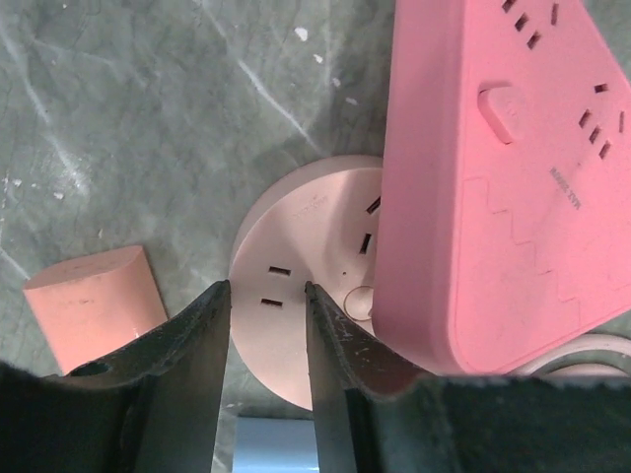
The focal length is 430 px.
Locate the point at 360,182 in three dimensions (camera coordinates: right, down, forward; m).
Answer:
(0.015, -0.018, 0.146)

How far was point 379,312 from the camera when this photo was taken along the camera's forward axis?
123mm

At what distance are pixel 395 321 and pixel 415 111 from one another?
5.8 centimetres

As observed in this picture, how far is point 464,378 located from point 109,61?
0.524 feet

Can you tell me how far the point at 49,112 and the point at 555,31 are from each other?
171mm

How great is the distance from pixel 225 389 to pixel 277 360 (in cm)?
5.7

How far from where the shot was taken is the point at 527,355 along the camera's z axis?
0.391 feet

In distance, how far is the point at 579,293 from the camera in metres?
0.130

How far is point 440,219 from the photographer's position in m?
0.109

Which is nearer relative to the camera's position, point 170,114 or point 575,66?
point 575,66

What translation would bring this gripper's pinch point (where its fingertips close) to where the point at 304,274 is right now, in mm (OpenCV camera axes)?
(12, -5, 0)

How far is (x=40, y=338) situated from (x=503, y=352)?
0.182 metres

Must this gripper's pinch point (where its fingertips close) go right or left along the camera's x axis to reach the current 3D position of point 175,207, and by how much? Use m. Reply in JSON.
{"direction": "left", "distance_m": 0.039}

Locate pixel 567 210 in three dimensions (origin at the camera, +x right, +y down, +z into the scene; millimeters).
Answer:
(73, -8, 128)

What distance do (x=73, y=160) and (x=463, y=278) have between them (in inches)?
5.65

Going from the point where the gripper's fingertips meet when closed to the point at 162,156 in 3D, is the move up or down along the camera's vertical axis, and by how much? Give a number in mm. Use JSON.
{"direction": "up", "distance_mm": 49}

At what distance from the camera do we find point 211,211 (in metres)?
0.169

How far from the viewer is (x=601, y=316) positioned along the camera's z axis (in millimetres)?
136

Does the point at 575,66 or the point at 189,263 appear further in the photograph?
the point at 189,263

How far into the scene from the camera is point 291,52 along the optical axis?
15.4cm

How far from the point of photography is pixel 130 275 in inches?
5.95

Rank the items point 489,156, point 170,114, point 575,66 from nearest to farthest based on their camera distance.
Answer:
1. point 489,156
2. point 575,66
3. point 170,114

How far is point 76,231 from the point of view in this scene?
0.165 m

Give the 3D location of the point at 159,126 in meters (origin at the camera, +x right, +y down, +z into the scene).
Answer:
(-0.059, -0.041, 0.156)

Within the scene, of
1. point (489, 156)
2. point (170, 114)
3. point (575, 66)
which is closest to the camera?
point (489, 156)

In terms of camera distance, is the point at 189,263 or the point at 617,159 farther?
the point at 189,263

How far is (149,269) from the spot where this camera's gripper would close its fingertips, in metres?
0.054
